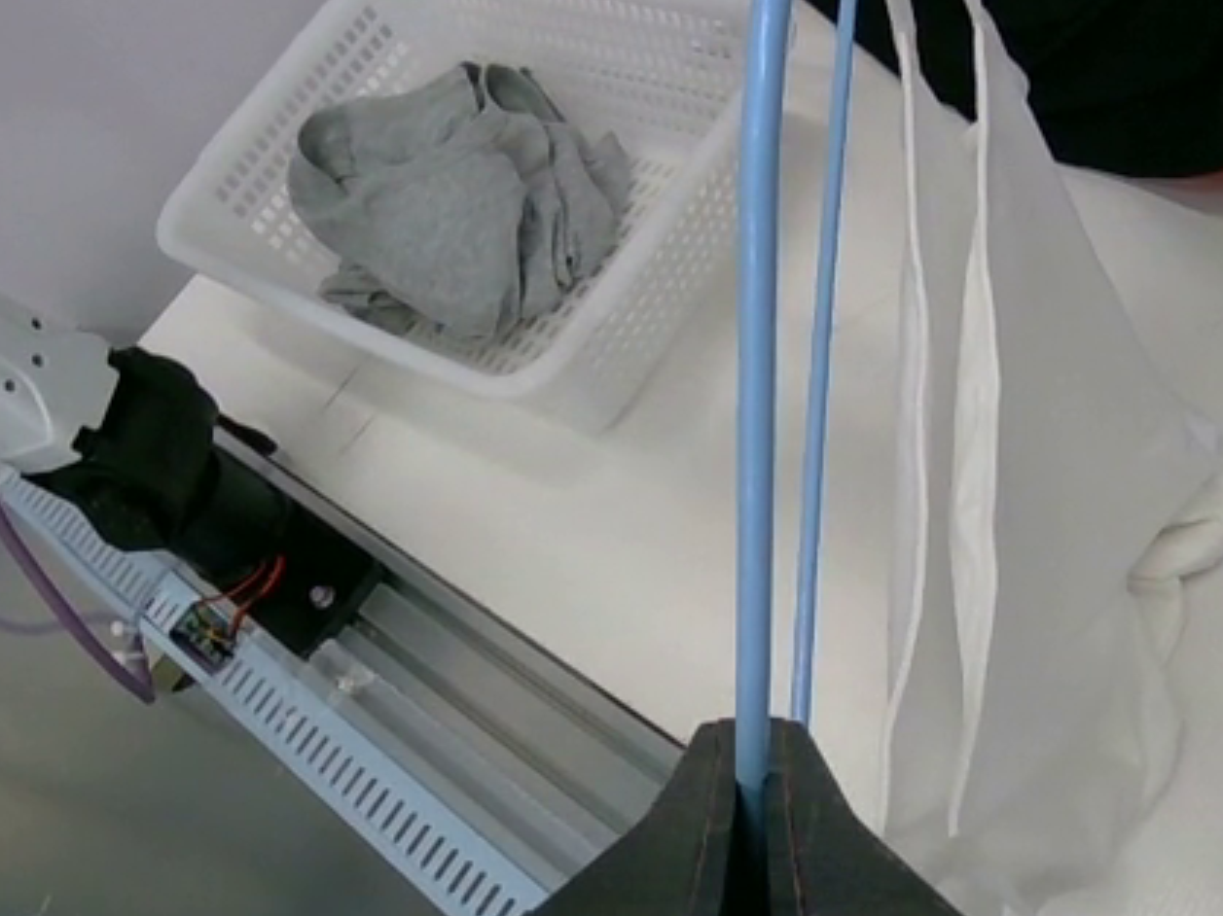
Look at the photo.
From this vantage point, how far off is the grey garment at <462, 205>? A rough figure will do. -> 26 inches.
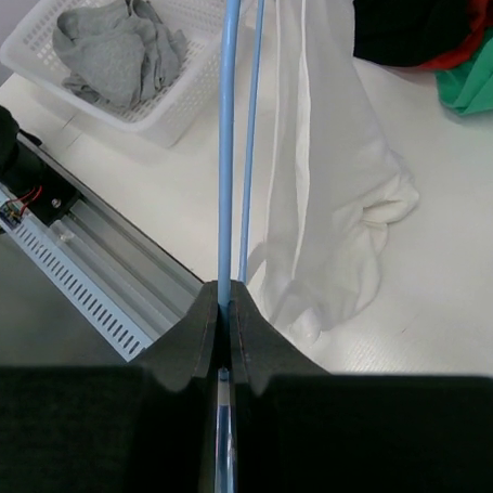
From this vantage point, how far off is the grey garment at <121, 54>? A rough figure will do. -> 24 inches.
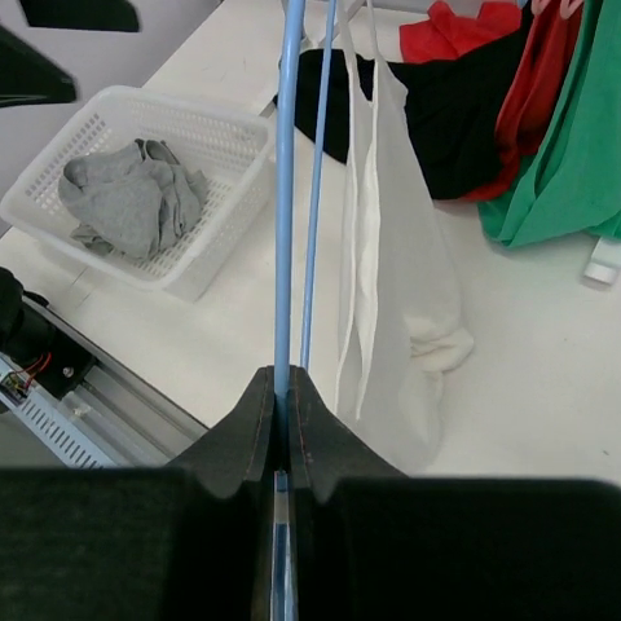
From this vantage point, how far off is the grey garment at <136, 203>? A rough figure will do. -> 26 inches.
